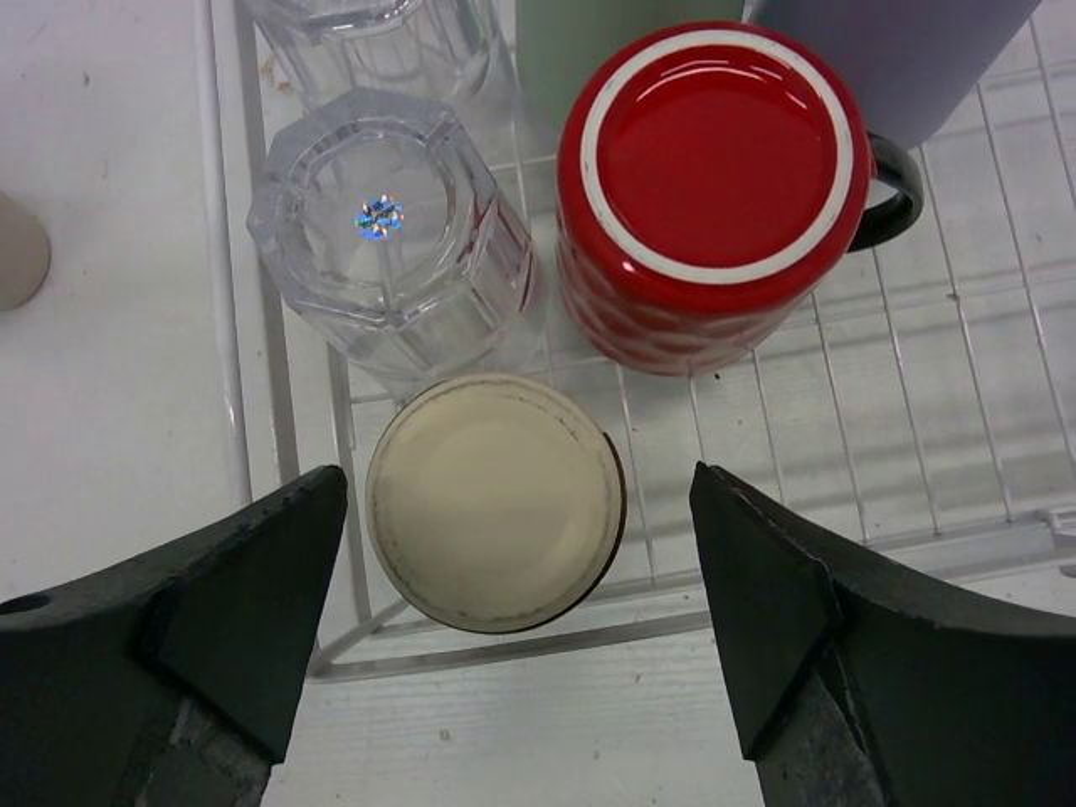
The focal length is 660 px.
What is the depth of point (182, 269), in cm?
31.0
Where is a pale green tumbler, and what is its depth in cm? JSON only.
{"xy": [565, 37], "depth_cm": 20.7}
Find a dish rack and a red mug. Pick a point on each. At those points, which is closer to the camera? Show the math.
Dish rack: at (905, 412), depth: about 28.4 cm
Red mug: at (718, 160), depth: about 16.8 cm
Compare the depths: 16.8 < 28.4
Answer: red mug
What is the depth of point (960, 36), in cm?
18.8
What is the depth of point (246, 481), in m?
0.30
